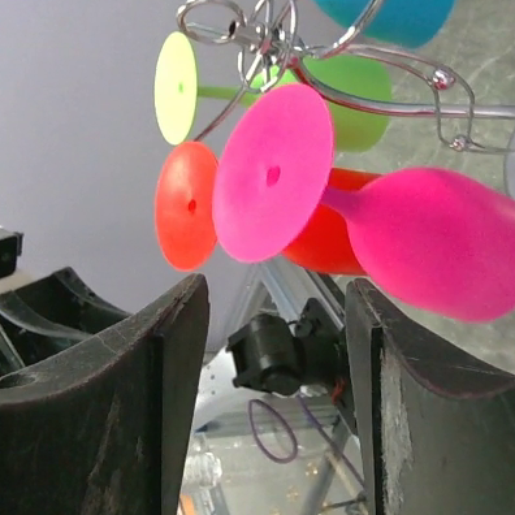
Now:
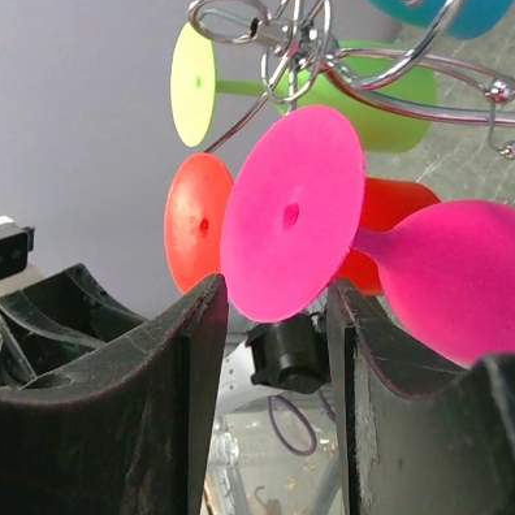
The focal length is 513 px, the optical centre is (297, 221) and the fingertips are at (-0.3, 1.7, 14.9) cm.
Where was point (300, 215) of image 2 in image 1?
[280, 175]
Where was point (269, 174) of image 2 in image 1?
[251, 145]
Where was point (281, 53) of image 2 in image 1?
[255, 51]
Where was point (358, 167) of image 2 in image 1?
[328, 133]
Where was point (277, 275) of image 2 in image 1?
[261, 224]
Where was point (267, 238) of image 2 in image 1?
[252, 195]
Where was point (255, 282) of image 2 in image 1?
[243, 231]
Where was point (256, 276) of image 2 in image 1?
[244, 225]
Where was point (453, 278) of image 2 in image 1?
[411, 228]
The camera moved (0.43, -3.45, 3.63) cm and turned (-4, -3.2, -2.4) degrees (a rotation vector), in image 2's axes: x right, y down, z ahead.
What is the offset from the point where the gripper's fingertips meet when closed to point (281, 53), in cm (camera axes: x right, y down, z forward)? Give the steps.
Same point in image 1: (255, 51)
Lens distortion: small
Corrected for the turn = (255, 51) rotated by (4, 3.2, 2.4) degrees = (291, 10)
Parallax in y = 10 - 53 = -43 px
Pixels from centre = 10 - 221 = -211 px
Depth = (focal length * move down - pixels from centre * move ahead) / parallax = (513 * (-3.45) - (-211) * 3.63) / (-43) = (-1769.85 - (-765.93)) / (-43) = -1003.92 / (-43) = 23.3 cm
Right of the camera = (x - centre x) * depth / focal length = (281 - 297) * 23.3 / 513 = -0.7 cm
Down from the camera = (y - centre y) * depth / focal length = (53 - 221) * 23.3 / 513 = -7.6 cm
From the fingertips = (right, down, depth) - fingertips = (-0.7, -7.6, 23.3) - (-0.3, 1.7, 14.9) = (-0.4, -9.3, 8.4) cm
If I closed now, would that point be between the fingertips? no
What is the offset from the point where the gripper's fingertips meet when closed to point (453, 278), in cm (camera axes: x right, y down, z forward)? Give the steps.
Same point in image 1: (411, 228)
Lens distortion: small
Corrected for the turn = (411, 228) rotated by (4, 3.2, 2.4) degrees = (442, 197)
Parallax in y = 197 - 278 = -81 px
Pixels from centre = 197 - 221 = -24 px
Depth = (focal length * move down - pixels from centre * move ahead) / parallax = (513 * (-3.45) - (-24) * 3.63) / (-81) = (-1769.85 - (-87.12)) / (-81) = -1682.73 / (-81) = 20.8 cm
Right of the camera = (x - centre x) * depth / focal length = (453 - 297) * 20.8 / 513 = 6.3 cm
Down from the camera = (y - centre y) * depth / focal length = (278 - 221) * 20.8 / 513 = 2.3 cm
From the fingertips = (right, down, depth) - fingertips = (6.3, 2.3, 20.8) - (-0.3, 1.7, 14.9) = (6.6, 0.6, 5.9) cm
If I closed now, would that point be between the fingertips? no
